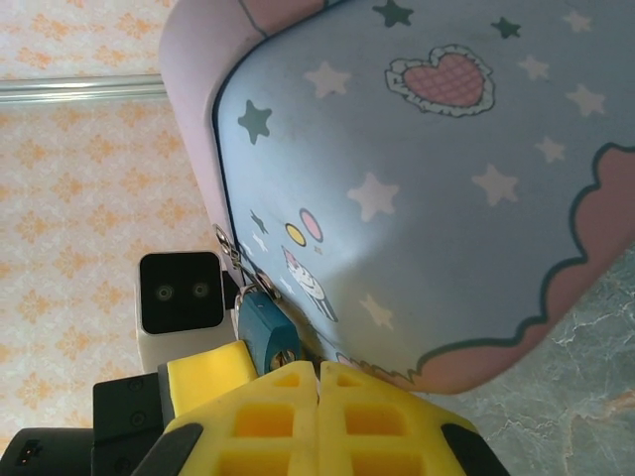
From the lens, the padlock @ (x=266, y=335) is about 11 centimetres away.
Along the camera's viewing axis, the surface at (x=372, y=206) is 6 centimetres out.
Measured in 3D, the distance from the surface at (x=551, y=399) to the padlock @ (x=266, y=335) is 16 centimetres.
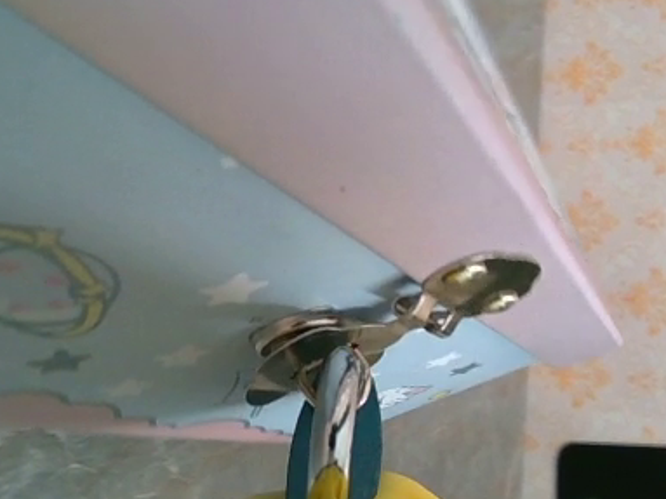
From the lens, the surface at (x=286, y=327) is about 9 centimetres away.
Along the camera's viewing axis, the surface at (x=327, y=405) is 8 centimetres out.
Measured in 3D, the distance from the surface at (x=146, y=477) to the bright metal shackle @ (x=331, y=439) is 13 centimetres.
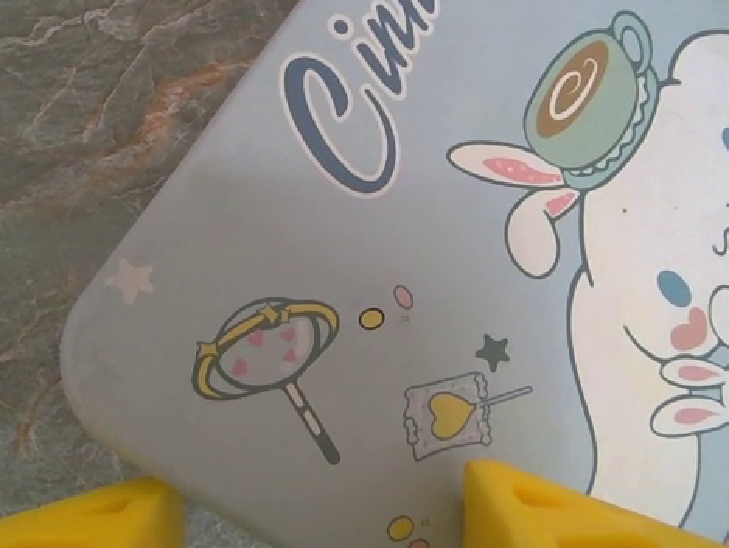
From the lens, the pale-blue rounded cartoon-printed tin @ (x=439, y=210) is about 10 centimetres away.
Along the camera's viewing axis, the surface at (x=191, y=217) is 8 centimetres out.
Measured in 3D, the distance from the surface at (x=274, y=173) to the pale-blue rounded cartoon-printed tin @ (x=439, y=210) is 3 centimetres.
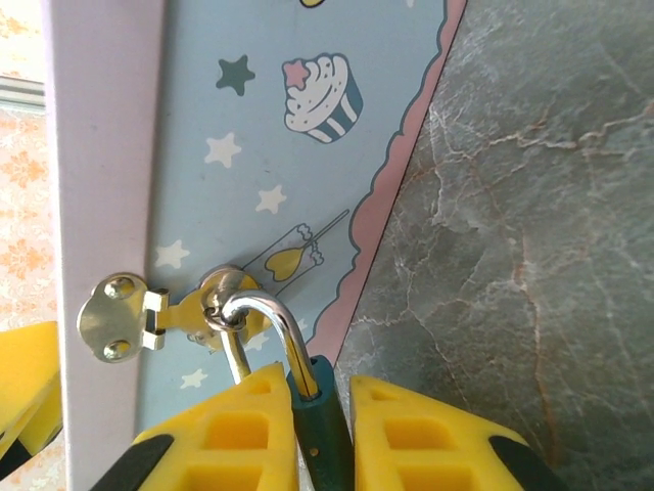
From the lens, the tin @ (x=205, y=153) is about 8 centimetres away.
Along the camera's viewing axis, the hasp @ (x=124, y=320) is 9 centimetres out.
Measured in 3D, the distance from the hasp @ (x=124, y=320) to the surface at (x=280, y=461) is 5 centimetres.
